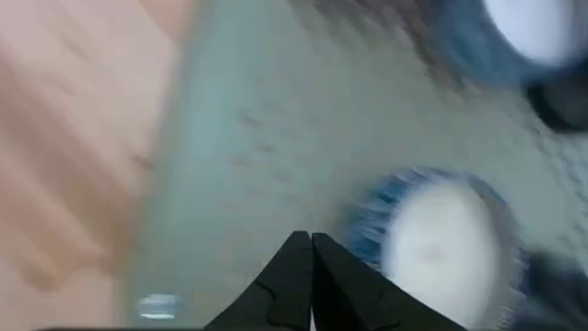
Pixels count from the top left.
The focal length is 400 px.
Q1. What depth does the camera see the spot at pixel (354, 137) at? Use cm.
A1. ~32.7 centimeters

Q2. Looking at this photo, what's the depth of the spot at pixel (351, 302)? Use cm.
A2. ~6.8 centimeters

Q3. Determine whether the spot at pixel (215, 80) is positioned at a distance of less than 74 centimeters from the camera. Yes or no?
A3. yes

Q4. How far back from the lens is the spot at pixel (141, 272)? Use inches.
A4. ~10.5 inches

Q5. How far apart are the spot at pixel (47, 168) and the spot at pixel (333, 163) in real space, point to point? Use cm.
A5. ~20.3 centimeters

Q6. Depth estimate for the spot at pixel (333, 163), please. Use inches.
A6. ~12.6 inches

